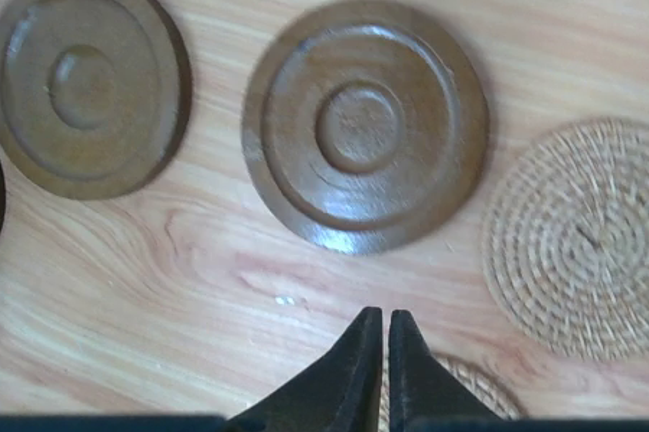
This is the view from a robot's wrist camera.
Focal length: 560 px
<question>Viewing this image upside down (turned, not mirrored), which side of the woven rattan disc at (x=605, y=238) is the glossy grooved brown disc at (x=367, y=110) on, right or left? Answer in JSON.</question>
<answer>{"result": "right"}</answer>
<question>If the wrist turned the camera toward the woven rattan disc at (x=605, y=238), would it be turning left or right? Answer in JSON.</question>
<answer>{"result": "right"}</answer>
